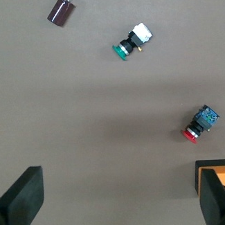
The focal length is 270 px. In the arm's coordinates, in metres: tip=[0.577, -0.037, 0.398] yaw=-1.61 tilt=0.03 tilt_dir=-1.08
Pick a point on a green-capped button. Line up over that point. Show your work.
Green-capped button: at (131, 43)
Where the gripper would land: (129, 85)
Offset right in the picture ≈ 0.004 m
Offset up in the picture ≈ 0.088 m
Picture right, in the arm's axes = (cos(yaw), sin(yaw)) = (cos(-1.61), sin(-1.61)) = (-0.039, -0.999)
Picture up, in the arm's axes = (-sin(yaw), cos(yaw)) = (0.999, -0.039)
Move = offset right * picture right + offset up * picture up = 0.004 * (-0.039, -0.999) + 0.088 * (0.999, -0.039) = (0.088, -0.007) m
Goal = tip + move = (0.577, -0.037) + (0.088, -0.007) = (0.665, -0.044) m
Length of the move = sqrt(0.088^2 + (-0.007)^2) = 0.088 m
Lined up to begin with (within 0.02 m)? 0.088 >= 0.02, so no
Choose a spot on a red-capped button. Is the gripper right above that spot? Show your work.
Red-capped button: at (199, 123)
Where the gripper would land: (129, 85)
Offset right in the picture ≈ 0.142 m
Offset up in the picture ≈ -0.077 m
Picture right, in the arm's axes = (cos(yaw), sin(yaw)) = (cos(-1.61), sin(-1.61)) = (-0.039, -0.999)
Picture up, in the arm's axes = (-sin(yaw), cos(yaw)) = (0.999, -0.039)
Move = offset right * picture right + offset up * picture up = 0.142 * (-0.039, -0.999) + (-0.077) * (0.999, -0.039) = (-0.082, -0.139) m
Goal = tip + move = (0.577, -0.037) + (-0.082, -0.139) = (0.495, -0.176) m
Length of the move = sqrt((-0.082)^2 + (-0.139)^2) = 0.161 m
Lined up (within 0.02 m)? 0.161 >= 0.02, so no
